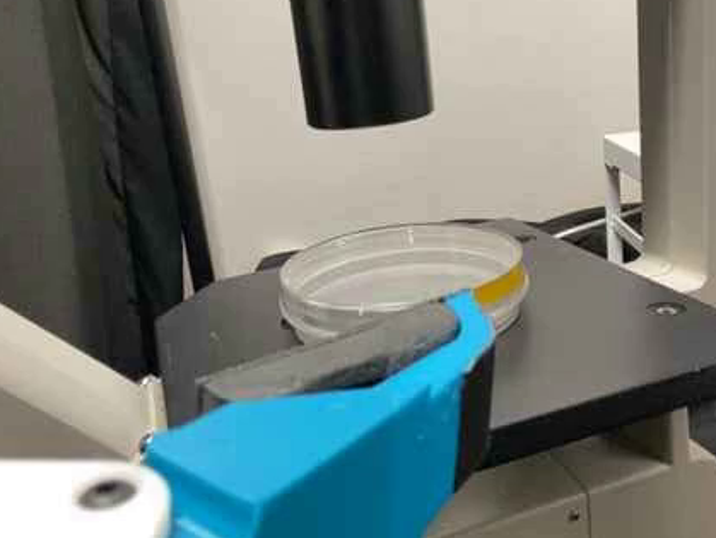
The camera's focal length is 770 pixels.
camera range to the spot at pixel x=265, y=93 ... 1045 mm
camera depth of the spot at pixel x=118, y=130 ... 982 mm
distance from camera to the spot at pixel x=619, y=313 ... 263 mm
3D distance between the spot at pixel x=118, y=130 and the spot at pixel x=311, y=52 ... 808 mm
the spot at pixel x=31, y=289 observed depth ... 812 mm
